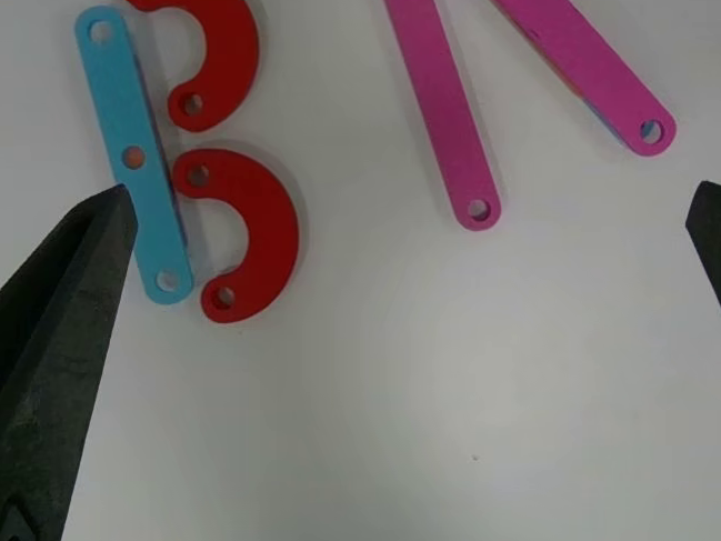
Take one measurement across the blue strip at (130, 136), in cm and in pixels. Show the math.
Actual size ≈ 12.0 cm
Edge pixels: (95, 7), (175, 303)
Size in pixels = √((175 − 95)² + (303 − 7)²) = 307 px
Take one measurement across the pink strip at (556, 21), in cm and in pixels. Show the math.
Actual size ≈ 2.1 cm
Edge pixels: (532, 43), (573, 6)
Size in pixels = √((573 − 532)² + (43 − 6)²) = 55 px
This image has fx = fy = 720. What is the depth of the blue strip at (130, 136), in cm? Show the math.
Depth = focal length × actual size ÷ size in pixels = 720 × 12.0 ÷ 307 = 28.1 cm
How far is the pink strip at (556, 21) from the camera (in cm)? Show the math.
Depth = focal length × actual size ÷ size in pixels = 720 × 2.1 ÷ 55 = 27.5 cm
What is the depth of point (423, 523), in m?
0.303
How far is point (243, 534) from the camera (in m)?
0.305
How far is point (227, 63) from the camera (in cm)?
28.4
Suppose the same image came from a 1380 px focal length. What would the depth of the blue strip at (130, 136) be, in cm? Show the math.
Depth = focal length × actual size ÷ size in pixels = 1380 × 12.0 ÷ 307 = 53.9 cm
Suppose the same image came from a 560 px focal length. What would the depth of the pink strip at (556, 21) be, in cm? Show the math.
Depth = focal length × actual size ÷ size in pixels = 560 × 2.1 ÷ 55 = 21.4 cm
